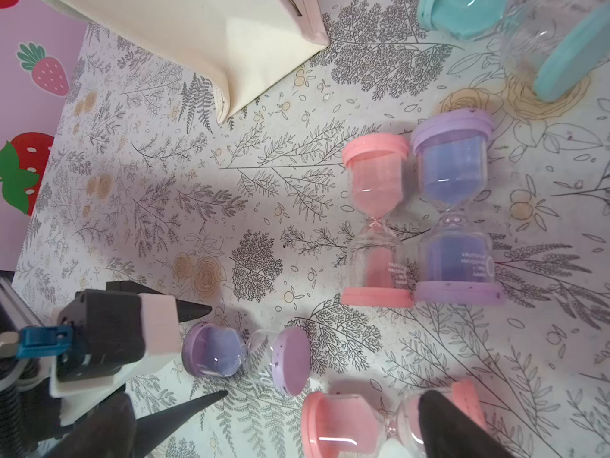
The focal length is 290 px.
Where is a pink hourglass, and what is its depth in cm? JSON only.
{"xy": [375, 155], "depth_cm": 18.7}
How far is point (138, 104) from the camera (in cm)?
42.7
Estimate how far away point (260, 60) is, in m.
0.281
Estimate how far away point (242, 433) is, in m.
0.250
